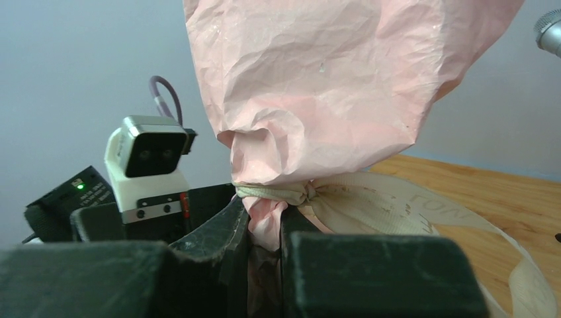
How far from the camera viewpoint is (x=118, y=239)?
0.163m

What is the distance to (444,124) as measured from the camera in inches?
27.71

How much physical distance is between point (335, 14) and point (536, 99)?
0.607 metres

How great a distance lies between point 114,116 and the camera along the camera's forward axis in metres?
0.726

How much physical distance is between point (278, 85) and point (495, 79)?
62.4 centimetres

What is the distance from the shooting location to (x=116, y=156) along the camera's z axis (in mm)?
205

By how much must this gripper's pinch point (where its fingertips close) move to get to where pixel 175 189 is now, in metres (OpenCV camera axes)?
(-0.075, 0.007, 0.075)

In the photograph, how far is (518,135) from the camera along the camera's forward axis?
0.571m

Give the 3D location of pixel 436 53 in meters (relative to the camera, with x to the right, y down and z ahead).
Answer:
(0.053, -0.034, 0.094)

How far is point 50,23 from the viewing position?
64.5 centimetres

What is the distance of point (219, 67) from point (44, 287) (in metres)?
0.097

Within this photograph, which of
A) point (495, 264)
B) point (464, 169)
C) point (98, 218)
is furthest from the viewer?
point (464, 169)

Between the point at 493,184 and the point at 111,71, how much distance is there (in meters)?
0.931

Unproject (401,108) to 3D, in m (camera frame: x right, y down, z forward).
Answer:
(0.042, -0.017, 0.096)

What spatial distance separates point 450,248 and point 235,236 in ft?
0.199

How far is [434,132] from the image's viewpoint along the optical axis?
0.746 m

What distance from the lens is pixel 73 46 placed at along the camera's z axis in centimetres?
66.2

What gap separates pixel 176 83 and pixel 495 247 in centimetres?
76.6

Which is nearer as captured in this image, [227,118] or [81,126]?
[227,118]

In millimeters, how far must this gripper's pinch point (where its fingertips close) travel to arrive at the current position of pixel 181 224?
107

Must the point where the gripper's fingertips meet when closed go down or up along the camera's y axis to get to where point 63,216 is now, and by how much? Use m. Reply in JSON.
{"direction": "down", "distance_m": 0.030}

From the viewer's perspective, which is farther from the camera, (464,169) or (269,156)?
(464,169)

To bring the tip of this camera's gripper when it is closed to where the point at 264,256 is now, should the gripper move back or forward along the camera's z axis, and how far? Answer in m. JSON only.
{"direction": "back", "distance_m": 0.043}

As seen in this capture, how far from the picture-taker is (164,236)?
21.2 centimetres

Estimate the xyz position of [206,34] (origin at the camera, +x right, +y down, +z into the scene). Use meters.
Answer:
(-0.030, -0.052, 0.120)

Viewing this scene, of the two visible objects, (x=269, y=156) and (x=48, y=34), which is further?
(x=48, y=34)

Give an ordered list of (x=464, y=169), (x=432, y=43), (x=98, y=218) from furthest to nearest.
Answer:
(x=464, y=169) → (x=98, y=218) → (x=432, y=43)
